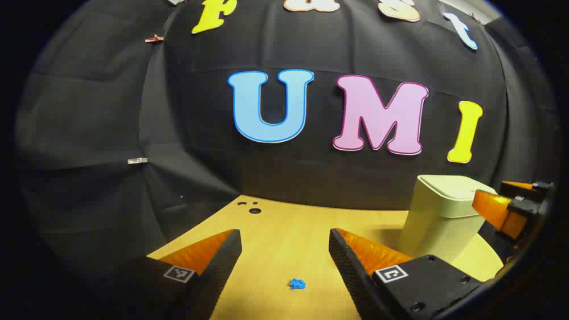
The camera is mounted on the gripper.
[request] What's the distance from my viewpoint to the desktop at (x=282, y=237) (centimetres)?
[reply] Around 59.0 cm.
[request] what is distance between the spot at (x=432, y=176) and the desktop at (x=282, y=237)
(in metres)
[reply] I get 0.536 m.
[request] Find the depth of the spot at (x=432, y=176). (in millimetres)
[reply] 396 mm.
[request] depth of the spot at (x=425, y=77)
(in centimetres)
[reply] Roughly 47.7 cm.
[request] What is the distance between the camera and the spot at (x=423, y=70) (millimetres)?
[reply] The depth is 471 mm.
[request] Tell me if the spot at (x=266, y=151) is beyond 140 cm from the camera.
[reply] Nope.
